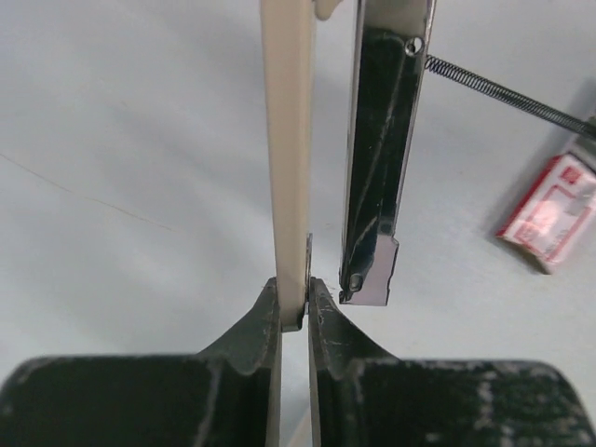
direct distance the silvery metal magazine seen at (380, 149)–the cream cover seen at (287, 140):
3.9 cm
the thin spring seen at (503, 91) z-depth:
23.8 cm
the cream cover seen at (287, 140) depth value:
7.5 cm
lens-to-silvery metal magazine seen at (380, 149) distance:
10.4 cm
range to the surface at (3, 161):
23.9 cm
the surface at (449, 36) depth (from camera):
24.0 cm
